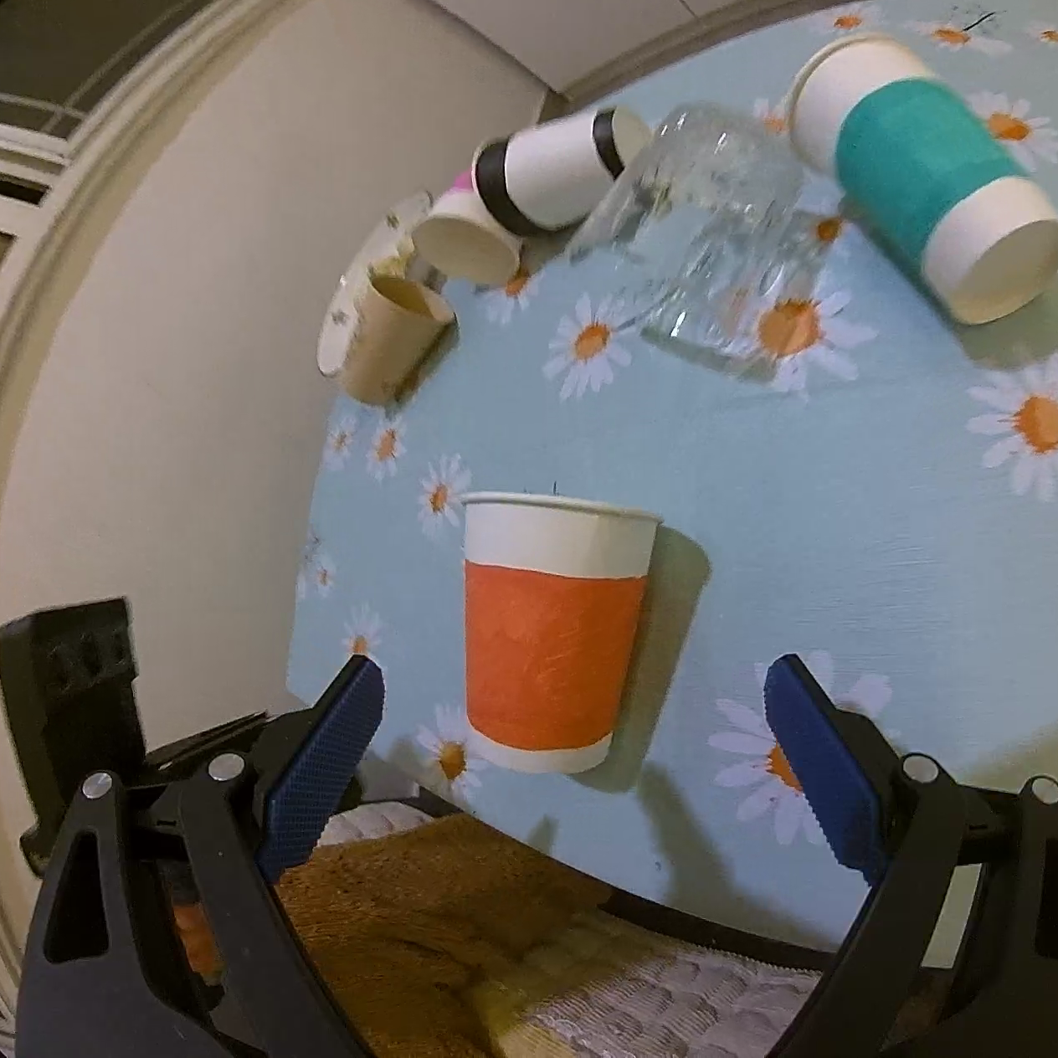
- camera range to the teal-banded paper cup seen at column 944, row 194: 9.1 cm
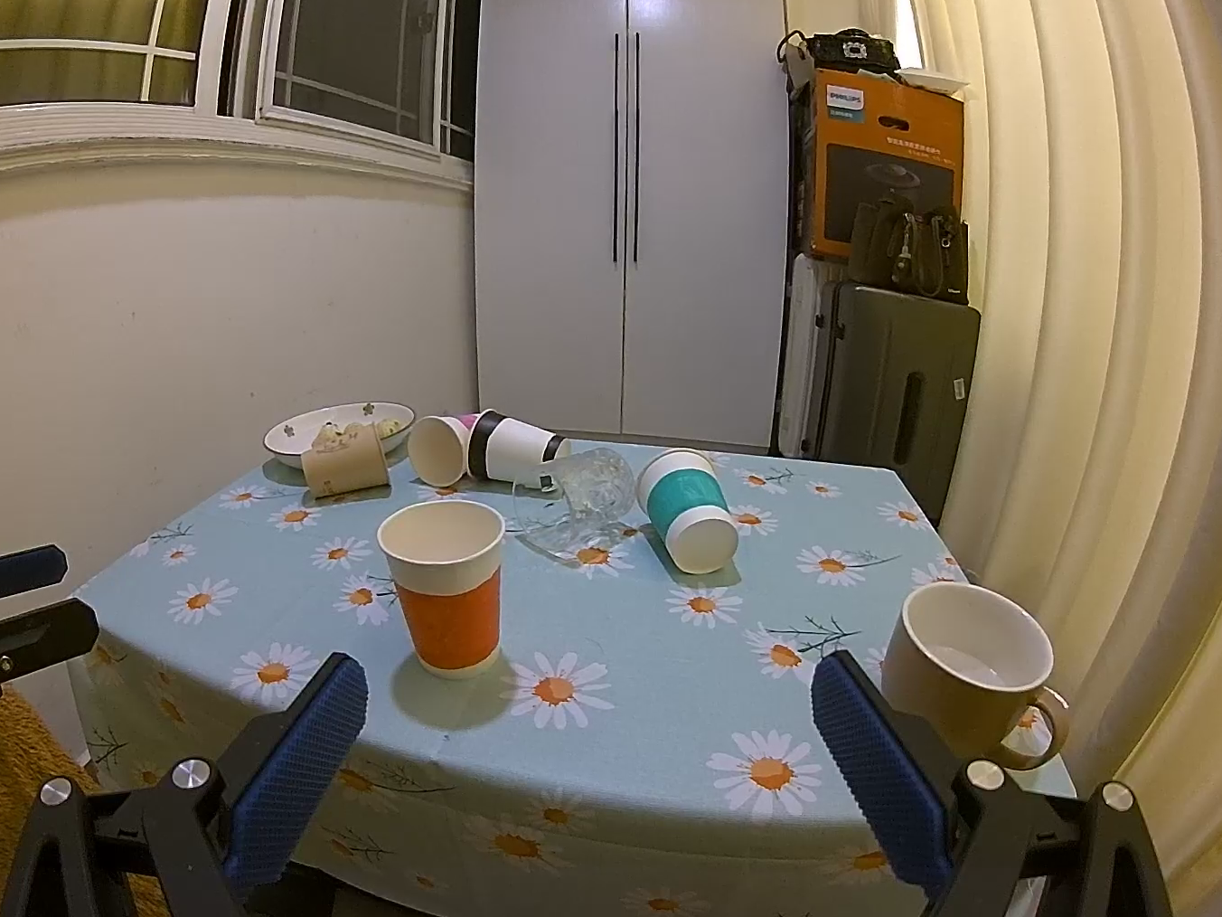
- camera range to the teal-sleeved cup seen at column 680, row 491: 43.5 cm
